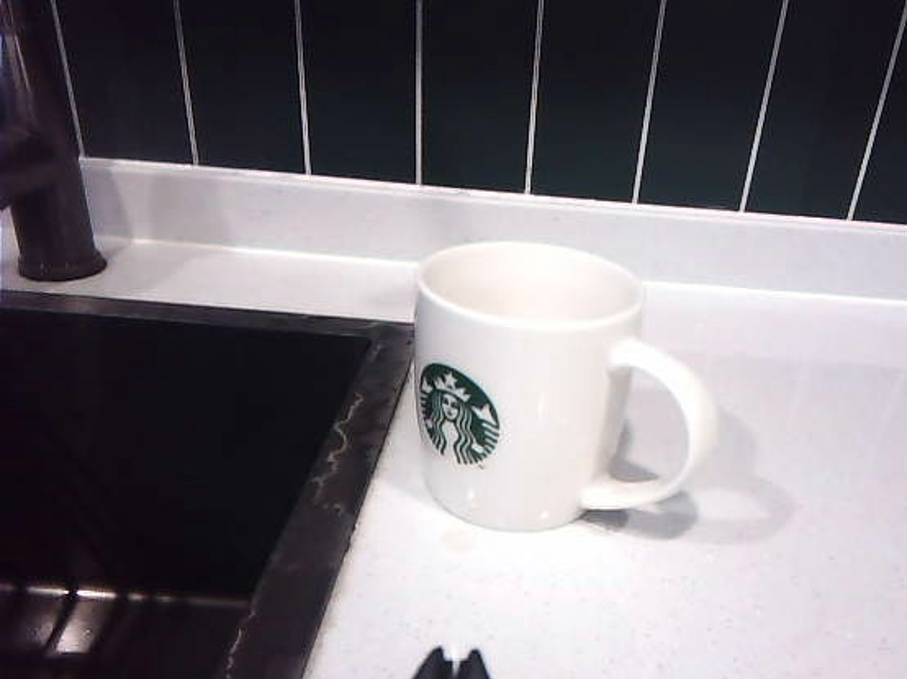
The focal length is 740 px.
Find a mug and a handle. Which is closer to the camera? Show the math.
Mug: pixel (529, 347), depth ≈ 24.5 cm
Handle: pixel (609, 494), depth ≈ 28.4 cm
Compare the depths: 24.5 < 28.4
Closer to the camera: mug
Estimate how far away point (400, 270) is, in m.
0.533
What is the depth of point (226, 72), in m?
0.496
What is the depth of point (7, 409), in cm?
43.3
